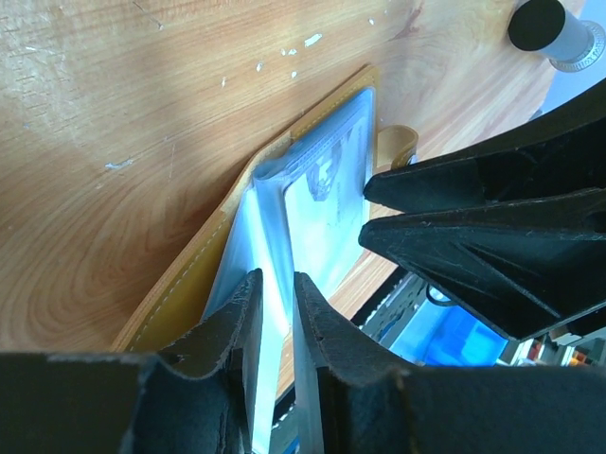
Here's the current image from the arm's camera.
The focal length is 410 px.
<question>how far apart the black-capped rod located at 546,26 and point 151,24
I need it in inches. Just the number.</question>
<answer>12.2</answer>
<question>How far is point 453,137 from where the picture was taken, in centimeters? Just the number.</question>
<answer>32.3</answer>
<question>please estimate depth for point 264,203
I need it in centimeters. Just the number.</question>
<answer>14.0</answer>
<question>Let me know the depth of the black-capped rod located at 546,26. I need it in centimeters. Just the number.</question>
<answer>30.0</answer>
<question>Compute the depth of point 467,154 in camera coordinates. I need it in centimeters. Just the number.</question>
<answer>17.5</answer>
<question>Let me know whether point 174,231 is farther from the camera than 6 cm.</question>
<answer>Yes.</answer>
